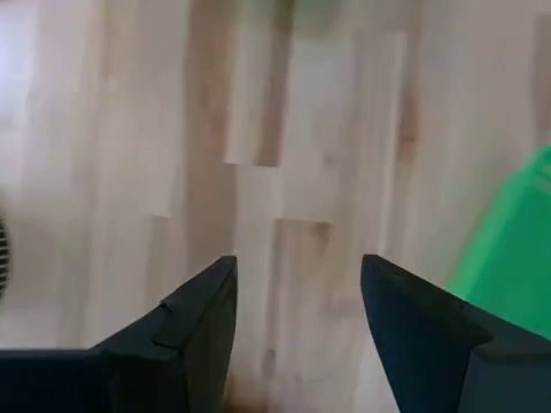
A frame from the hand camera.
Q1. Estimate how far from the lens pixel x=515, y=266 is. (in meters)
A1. 0.287 meters

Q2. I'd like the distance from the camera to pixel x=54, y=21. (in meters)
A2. 0.318 meters

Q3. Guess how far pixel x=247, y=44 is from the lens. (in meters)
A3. 0.304 meters

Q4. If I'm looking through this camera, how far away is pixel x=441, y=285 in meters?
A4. 0.292 meters

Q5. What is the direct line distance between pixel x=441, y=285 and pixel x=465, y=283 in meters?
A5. 0.018 meters

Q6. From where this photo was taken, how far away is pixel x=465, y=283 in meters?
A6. 0.290 meters

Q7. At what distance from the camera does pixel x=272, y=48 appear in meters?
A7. 0.302 meters

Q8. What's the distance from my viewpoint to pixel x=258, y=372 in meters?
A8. 0.303 meters

